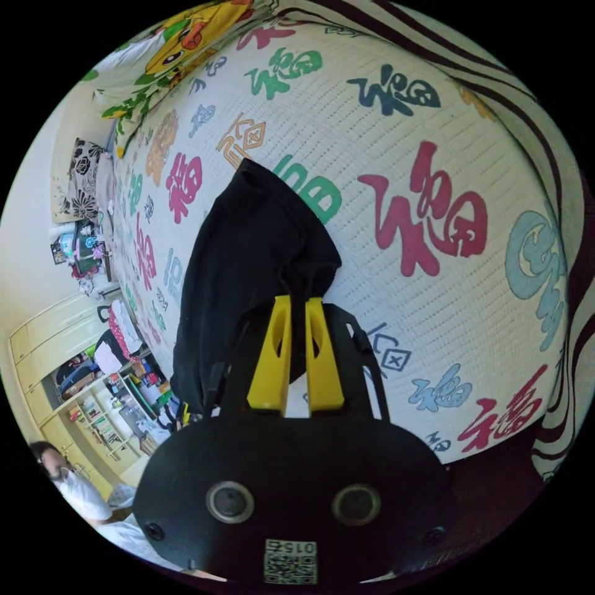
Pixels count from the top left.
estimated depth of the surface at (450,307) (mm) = 120
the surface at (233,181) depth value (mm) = 160
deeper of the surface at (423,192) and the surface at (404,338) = surface at (404,338)
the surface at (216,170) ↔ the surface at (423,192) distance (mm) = 235
